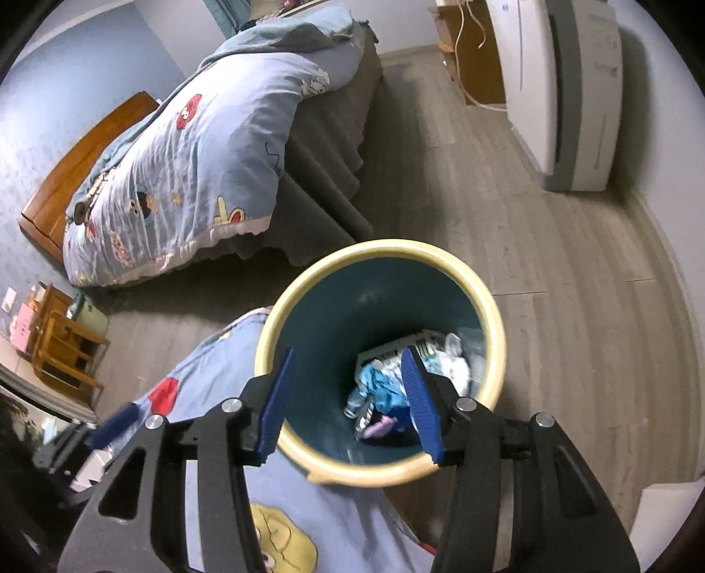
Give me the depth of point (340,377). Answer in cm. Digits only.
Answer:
42.0
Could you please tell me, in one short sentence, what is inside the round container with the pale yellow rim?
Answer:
Some crumpled blue and white rubbish is in the bottom of the container.
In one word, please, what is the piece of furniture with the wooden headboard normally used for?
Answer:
Sleeping
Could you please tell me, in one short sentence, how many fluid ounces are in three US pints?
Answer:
Three US pints equal 48 US fluid ounces.
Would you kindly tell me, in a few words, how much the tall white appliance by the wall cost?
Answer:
The photo can't show its price.
